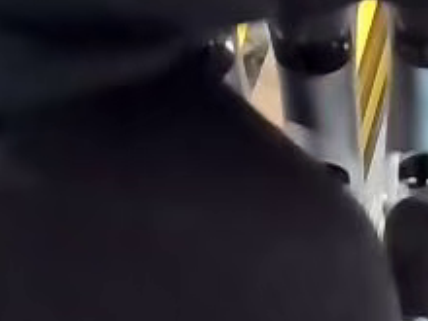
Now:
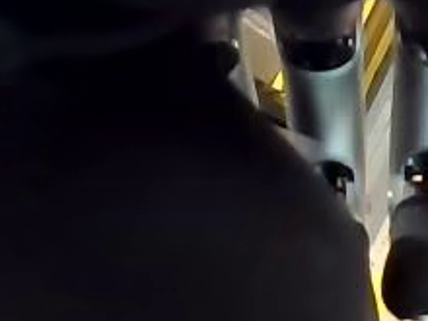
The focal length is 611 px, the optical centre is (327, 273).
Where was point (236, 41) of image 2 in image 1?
on the gripper
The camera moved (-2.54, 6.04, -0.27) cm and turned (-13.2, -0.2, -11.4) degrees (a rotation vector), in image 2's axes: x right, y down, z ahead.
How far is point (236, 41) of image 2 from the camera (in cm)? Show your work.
In image 1: it moves with the camera, so can't triangulate
Depth ≈ 8.1 cm
